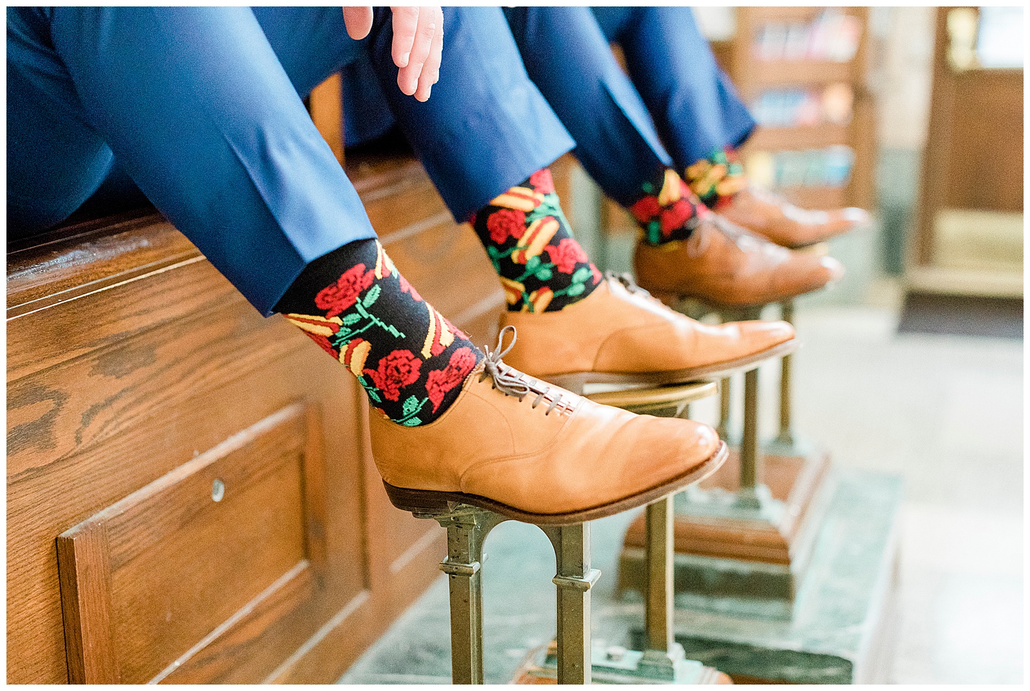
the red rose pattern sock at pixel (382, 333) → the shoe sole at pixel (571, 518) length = 0.21 m.
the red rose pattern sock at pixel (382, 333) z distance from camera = 1.23 m.
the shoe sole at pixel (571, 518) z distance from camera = 1.25 m.
